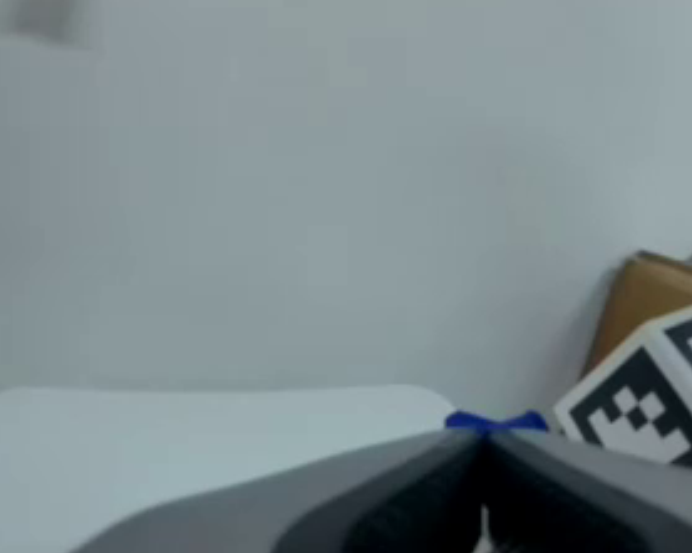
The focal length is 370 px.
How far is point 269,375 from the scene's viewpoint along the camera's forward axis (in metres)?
0.46

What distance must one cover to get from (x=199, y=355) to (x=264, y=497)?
0.39 metres

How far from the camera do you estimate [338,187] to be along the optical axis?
40.5cm

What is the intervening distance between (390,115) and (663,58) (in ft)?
1.62

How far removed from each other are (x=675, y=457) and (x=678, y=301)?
45.4 centimetres

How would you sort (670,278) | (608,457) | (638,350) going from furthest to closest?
1. (670,278)
2. (638,350)
3. (608,457)

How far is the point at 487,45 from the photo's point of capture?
371mm

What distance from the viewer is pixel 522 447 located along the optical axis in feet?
0.29

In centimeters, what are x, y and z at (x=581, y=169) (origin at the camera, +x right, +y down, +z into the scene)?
(32.9, -15.4, 44.5)

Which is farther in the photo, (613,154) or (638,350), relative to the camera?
(613,154)

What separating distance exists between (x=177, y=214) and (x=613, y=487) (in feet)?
1.35

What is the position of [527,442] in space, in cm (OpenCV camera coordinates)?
(4.7, 4.8, 9.1)

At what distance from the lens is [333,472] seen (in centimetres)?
8.6

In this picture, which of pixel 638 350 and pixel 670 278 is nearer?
pixel 638 350

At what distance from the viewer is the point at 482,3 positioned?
13.90 inches

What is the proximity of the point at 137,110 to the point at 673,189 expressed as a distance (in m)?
0.81

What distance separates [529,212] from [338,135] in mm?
270

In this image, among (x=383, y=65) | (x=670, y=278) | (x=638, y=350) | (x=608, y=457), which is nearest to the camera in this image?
(x=608, y=457)

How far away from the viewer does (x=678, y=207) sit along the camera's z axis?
0.51 m

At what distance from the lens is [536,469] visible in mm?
78

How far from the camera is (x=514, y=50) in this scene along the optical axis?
0.38 meters

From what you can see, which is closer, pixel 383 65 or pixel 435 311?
pixel 383 65

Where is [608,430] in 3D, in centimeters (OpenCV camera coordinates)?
(10.3, 6.8, 12.3)
